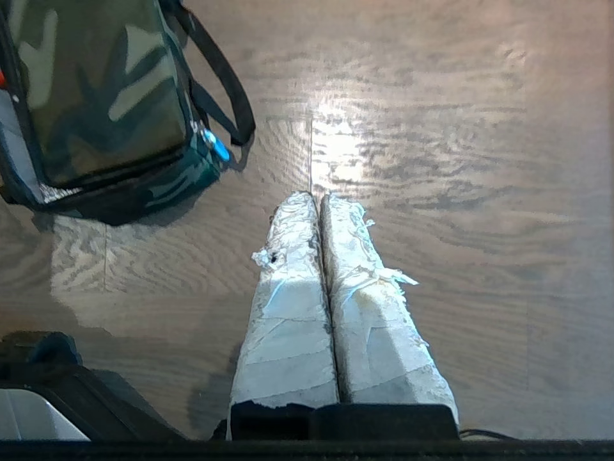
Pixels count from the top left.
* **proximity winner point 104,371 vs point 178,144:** point 178,144
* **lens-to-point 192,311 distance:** 22.4 in
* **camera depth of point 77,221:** 22.4 in
